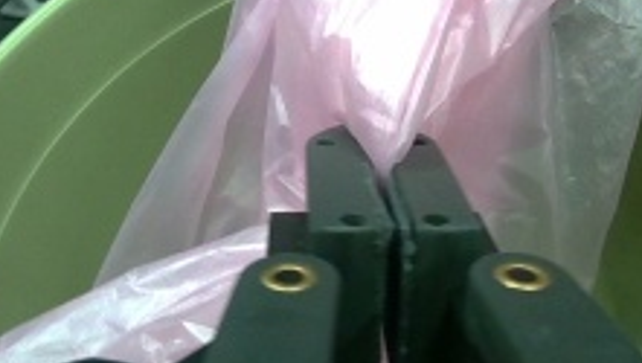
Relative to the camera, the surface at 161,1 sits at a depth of 21 centimeters.
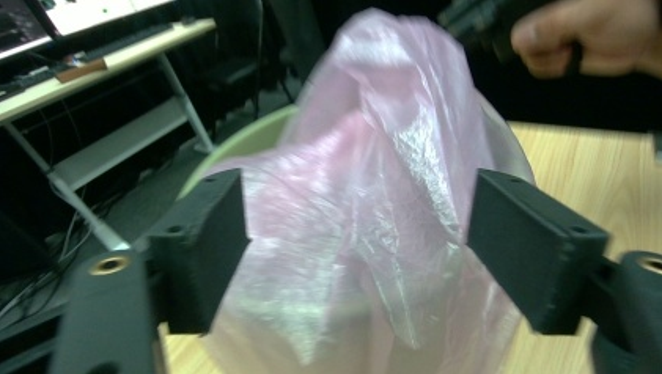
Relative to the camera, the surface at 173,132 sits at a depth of 212 centimeters.
